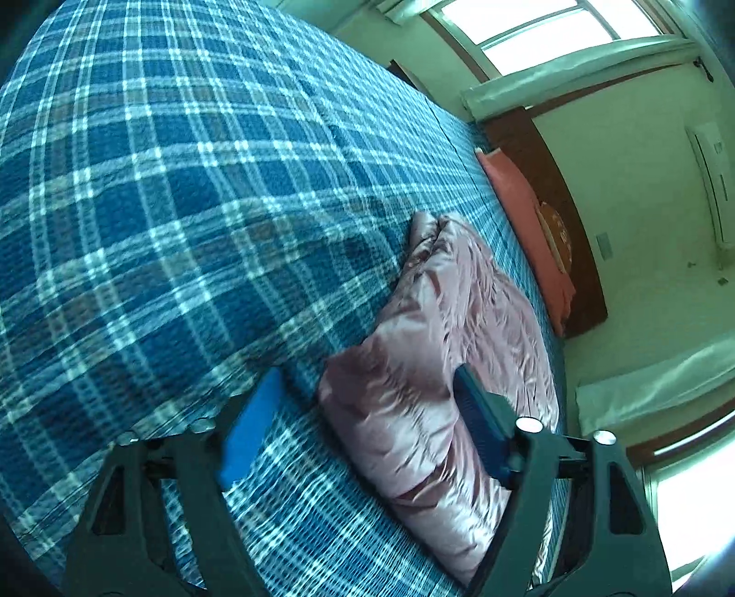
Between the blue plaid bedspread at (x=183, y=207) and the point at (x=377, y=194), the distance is 0.176 m.
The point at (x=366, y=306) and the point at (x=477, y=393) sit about 0.109 m from each other.
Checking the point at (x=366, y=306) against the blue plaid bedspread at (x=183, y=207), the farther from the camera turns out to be the point at (x=366, y=306).
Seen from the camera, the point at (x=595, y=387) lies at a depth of 0.777 m.
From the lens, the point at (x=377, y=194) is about 0.247 m away.
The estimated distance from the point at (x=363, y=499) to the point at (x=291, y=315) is 0.111 m.
